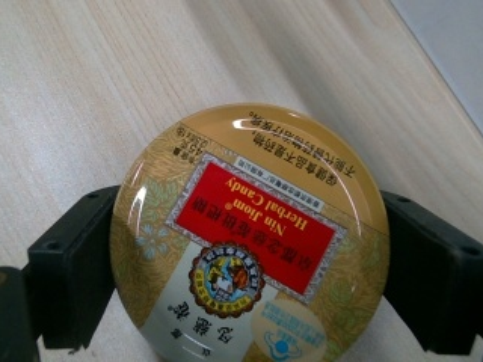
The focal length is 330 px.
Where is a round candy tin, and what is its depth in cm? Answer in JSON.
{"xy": [251, 245], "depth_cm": 8.1}
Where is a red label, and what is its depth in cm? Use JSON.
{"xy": [230, 213], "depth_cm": 8.2}
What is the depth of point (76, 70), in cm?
11.2
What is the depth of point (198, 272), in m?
0.081
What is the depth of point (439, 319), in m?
0.064
